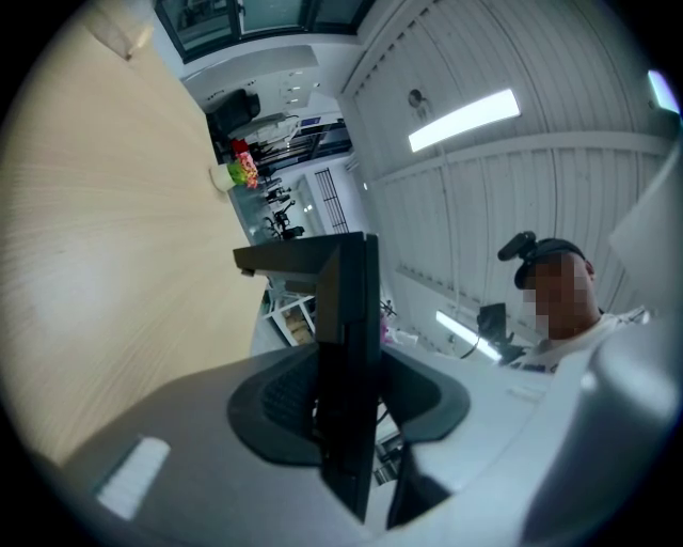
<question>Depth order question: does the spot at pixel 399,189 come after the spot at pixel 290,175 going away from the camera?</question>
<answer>no</answer>
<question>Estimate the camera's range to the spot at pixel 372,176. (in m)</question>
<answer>2.70 m</answer>
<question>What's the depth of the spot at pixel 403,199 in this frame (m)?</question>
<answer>2.43 m</answer>
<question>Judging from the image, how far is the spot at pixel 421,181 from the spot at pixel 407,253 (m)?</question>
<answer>1.39 m</answer>
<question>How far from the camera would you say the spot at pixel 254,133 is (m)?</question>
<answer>2.07 m</answer>
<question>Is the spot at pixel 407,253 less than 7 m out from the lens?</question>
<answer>yes</answer>
